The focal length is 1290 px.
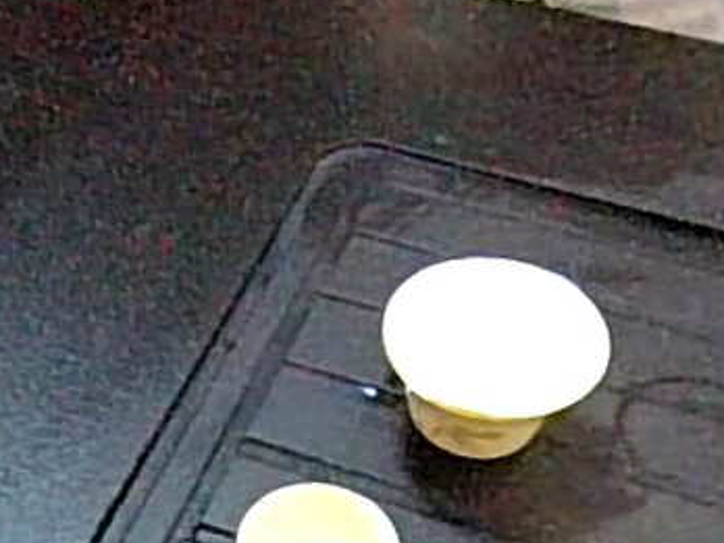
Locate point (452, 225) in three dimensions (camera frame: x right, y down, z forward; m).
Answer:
(0.046, -0.023, 0.678)

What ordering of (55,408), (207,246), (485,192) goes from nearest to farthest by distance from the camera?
(55,408) → (207,246) → (485,192)

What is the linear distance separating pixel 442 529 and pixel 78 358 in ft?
0.59

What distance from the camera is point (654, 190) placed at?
2.369 feet

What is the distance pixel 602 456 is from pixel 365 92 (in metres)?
0.28

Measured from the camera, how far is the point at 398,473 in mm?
547

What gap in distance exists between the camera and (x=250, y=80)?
0.73 m

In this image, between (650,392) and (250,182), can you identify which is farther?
(250,182)

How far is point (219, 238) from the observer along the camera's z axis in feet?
2.11

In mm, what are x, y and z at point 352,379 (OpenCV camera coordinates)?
(-5, 50, 594)

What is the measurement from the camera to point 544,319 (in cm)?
54.3

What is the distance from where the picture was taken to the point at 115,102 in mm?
696

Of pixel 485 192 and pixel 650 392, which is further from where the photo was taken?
pixel 485 192

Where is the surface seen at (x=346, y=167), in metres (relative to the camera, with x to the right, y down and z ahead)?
(-0.009, -0.056, 0.697)

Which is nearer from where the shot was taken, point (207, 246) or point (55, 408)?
point (55, 408)

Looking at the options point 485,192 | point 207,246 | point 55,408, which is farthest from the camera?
point 485,192

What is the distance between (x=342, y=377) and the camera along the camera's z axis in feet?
1.95

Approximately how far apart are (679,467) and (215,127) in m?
0.30

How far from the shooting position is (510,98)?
77.3 centimetres

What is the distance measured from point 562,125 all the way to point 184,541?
14.14 inches

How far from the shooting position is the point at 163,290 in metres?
0.61

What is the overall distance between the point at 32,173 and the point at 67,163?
0.02 meters
